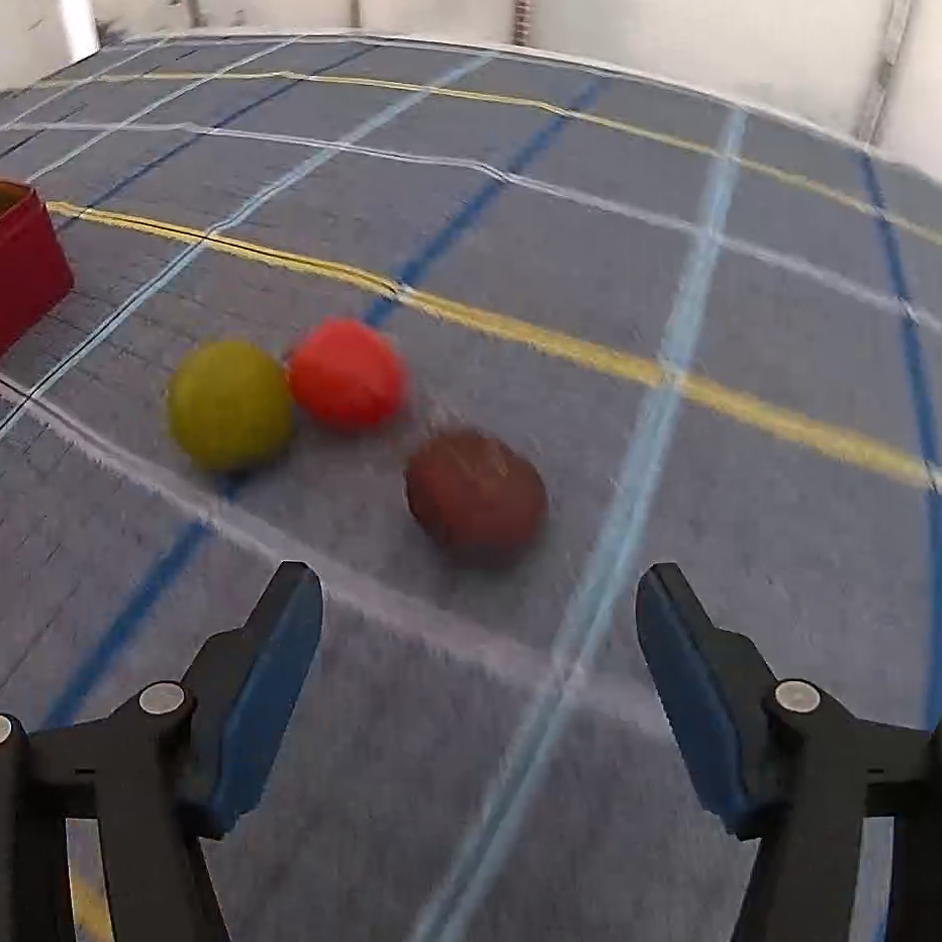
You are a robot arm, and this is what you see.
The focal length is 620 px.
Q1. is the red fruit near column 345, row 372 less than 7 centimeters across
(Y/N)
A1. Y

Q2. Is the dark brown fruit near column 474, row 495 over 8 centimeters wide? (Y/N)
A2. N

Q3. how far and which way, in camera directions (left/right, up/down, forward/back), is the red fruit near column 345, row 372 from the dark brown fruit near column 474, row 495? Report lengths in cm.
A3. left: 3.6; up: 3.1; forward: 2.6

